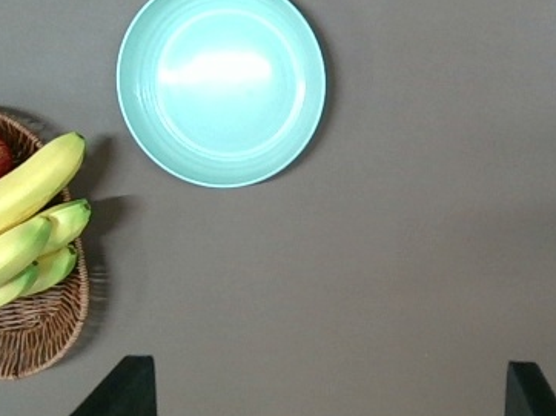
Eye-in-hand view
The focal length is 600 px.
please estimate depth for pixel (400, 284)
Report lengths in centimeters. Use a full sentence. The distance from the camera to pixel (400, 284) is 59.5 cm.
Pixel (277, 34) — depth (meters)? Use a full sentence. The camera sees pixel (277, 34) at a depth of 0.560 m.
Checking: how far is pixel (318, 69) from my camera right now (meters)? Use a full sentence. Looking through the camera, pixel (318, 69) is about 0.547 m away.
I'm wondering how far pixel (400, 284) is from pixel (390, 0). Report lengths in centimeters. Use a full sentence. As the crow flies, pixel (390, 0) to pixel (400, 284) is 27.9 cm.
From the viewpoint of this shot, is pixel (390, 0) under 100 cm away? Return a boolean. true
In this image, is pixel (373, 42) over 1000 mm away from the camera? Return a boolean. false
